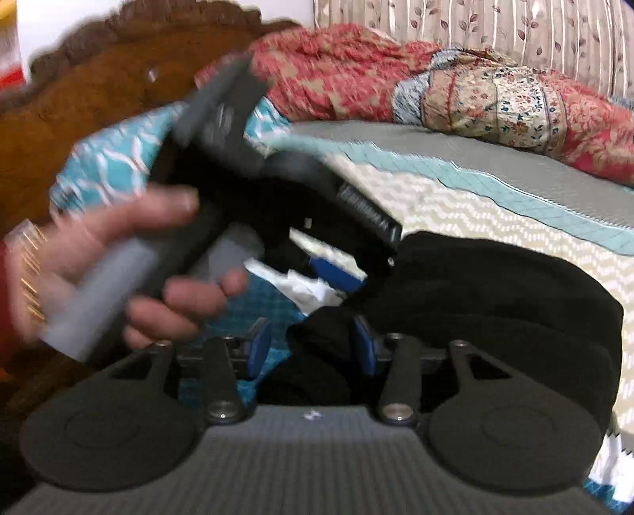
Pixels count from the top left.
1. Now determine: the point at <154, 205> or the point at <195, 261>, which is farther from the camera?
the point at <195, 261>
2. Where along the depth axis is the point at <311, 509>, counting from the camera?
3.2 centimetres
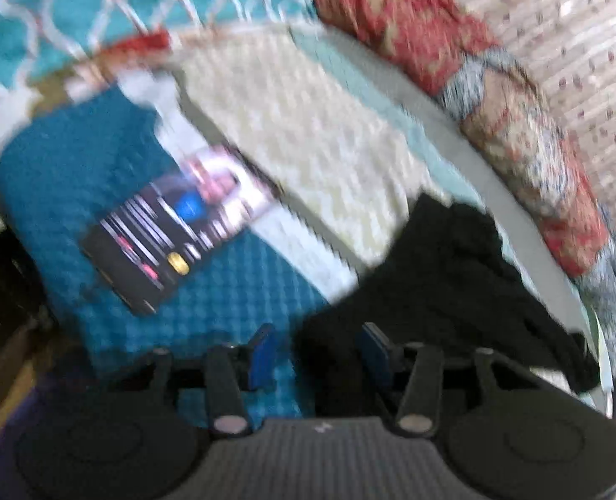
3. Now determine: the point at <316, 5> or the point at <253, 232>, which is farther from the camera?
the point at <316, 5>
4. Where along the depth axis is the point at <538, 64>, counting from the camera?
78.5 centimetres
